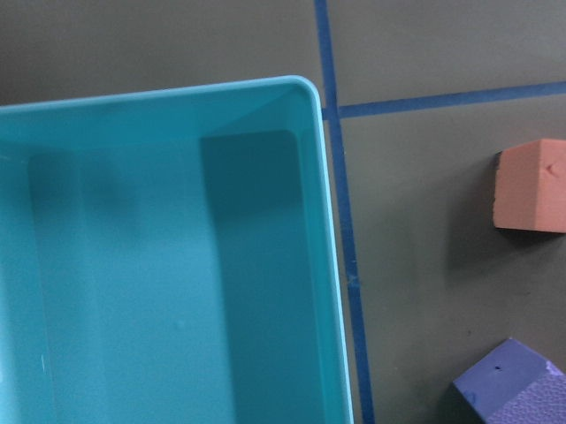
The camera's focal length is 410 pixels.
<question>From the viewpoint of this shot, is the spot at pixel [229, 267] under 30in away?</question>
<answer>Yes.</answer>
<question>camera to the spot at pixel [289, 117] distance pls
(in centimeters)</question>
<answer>It's about 29.6cm away.</answer>
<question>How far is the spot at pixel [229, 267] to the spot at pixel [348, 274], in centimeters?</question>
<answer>It's about 9.6cm.</answer>
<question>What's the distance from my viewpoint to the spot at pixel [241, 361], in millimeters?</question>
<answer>That's 332mm.</answer>
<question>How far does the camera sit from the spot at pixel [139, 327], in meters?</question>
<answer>Its depth is about 0.332m.</answer>
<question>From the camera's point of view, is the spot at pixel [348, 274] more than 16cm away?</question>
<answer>Yes.</answer>
